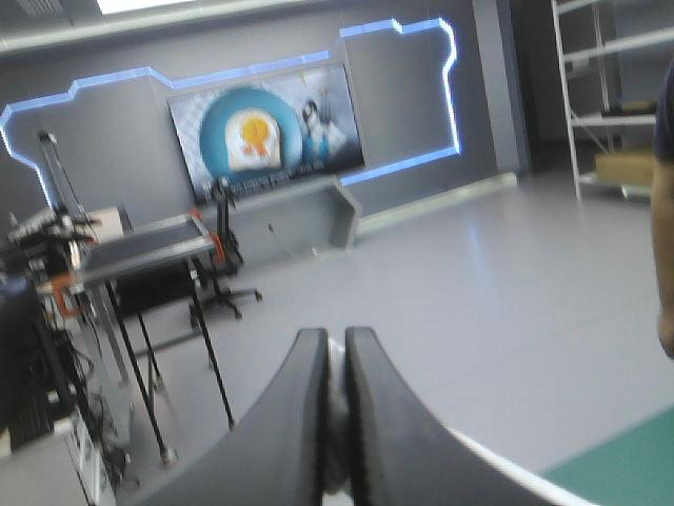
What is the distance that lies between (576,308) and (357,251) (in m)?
2.53

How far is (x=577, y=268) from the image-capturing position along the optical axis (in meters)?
3.80

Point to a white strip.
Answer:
(495, 464)

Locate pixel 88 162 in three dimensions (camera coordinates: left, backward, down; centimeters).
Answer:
(237.2, -511.2, -62.7)

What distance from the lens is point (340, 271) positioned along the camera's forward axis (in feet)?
16.26

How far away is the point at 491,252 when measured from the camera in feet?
14.70

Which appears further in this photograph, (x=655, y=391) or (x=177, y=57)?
(x=177, y=57)

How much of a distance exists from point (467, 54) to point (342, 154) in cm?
206.4

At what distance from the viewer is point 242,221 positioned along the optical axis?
543.1cm

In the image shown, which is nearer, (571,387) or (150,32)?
(571,387)

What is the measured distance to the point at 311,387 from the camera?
0.09m

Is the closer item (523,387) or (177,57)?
(523,387)

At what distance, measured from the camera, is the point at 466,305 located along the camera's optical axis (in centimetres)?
361.0

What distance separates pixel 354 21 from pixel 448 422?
4.76m

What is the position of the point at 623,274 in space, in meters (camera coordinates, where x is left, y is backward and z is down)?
(-1.946, -3.515, 0.317)

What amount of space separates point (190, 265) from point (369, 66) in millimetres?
3977

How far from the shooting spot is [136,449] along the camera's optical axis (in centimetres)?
292.6

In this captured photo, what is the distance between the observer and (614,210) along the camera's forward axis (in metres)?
4.82
